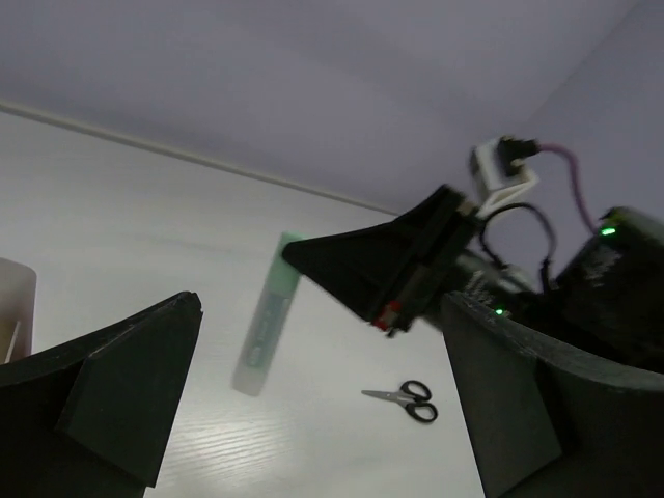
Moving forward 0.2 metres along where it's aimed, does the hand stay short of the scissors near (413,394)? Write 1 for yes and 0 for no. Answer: 0
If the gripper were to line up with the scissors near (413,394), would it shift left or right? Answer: Right.
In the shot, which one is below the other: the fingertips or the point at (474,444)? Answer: The point at (474,444).
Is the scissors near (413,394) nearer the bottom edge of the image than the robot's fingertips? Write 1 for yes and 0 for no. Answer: 1.
